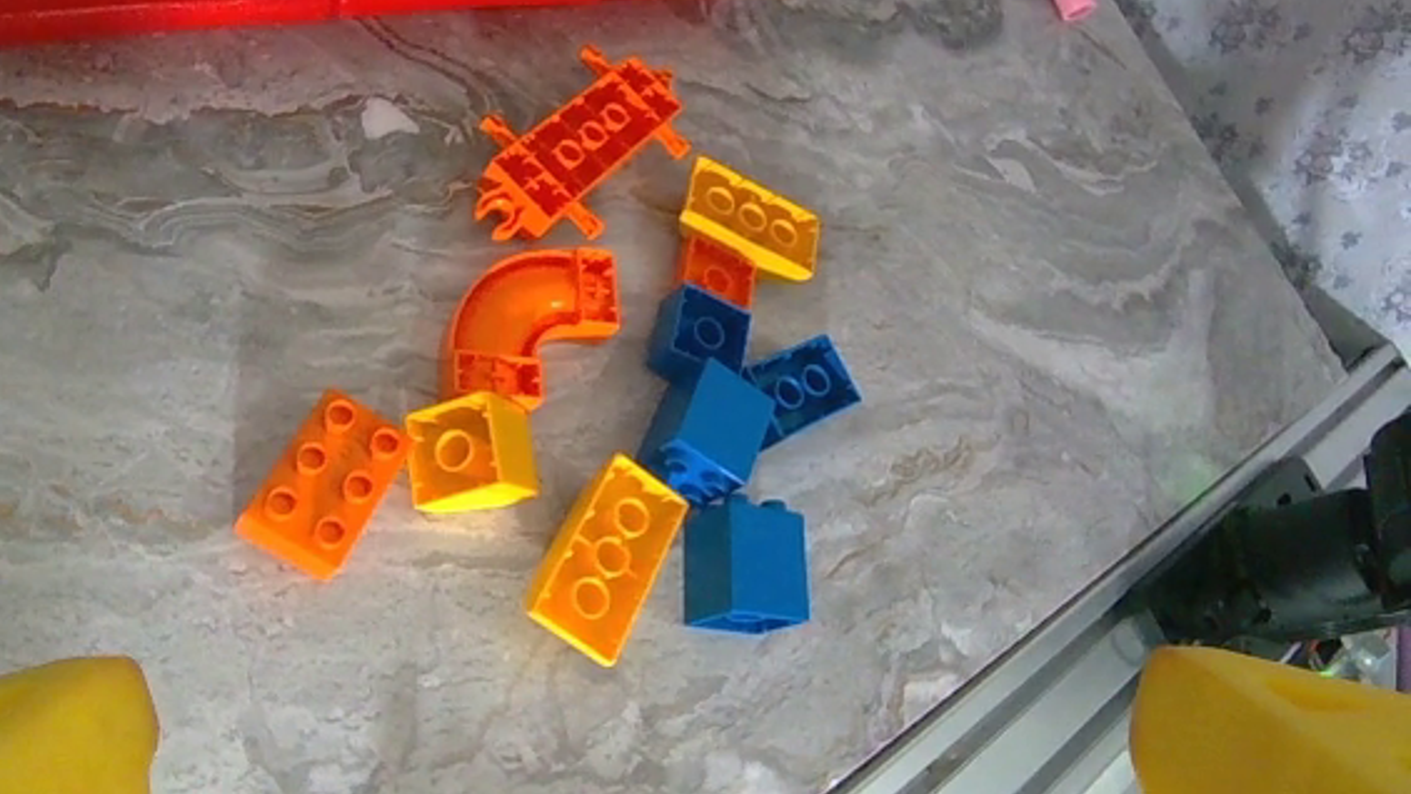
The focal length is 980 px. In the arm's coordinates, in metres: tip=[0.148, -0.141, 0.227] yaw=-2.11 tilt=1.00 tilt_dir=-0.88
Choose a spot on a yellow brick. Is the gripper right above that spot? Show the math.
Yellow brick: at (737, 213)
Spot straight below the gripper: (270, 789)
Gap right in the picture: about 0.149 m
Gap up in the picture: about 0.222 m
Picture right, in the arm's axes = (cos(yaw), sin(yaw)) = (cos(-2.11), sin(-2.11)) = (-0.513, -0.858)
Picture up, in the arm's axes = (-sin(yaw), cos(yaw)) = (0.858, -0.513)
Move = gap right * picture right + gap up * picture up = 0.149 * (-0.513, -0.858) + 0.222 * (0.858, -0.513) = (0.114, -0.242) m
Goal = tip + move = (0.148, -0.141) + (0.114, -0.242) = (0.262, -0.383) m
Length of the move = sqrt(0.114^2 + (-0.242)^2) = 0.268 m
Lined up (within 0.02 m)? 0.268 >= 0.02, so no
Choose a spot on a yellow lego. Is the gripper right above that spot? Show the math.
Yellow lego: at (603, 563)
Spot straight below the gripper: (270, 789)
Gap right in the picture: about 0.093 m
Gap up in the picture: about 0.071 m
Picture right, in the arm's axes = (cos(yaw), sin(yaw)) = (cos(-2.11), sin(-2.11)) = (-0.513, -0.858)
Picture up, in the arm's axes = (-sin(yaw), cos(yaw)) = (0.858, -0.513)
Move = gap right * picture right + gap up * picture up = 0.093 * (-0.513, -0.858) + 0.071 * (0.858, -0.513) = (0.013, -0.116) m
Goal = tip + move = (0.148, -0.141) + (0.013, -0.116) = (0.161, -0.257) m
Length of the move = sqrt(0.013^2 + (-0.116)^2) = 0.117 m
Lined up (within 0.02 m)? 0.117 >= 0.02, so no
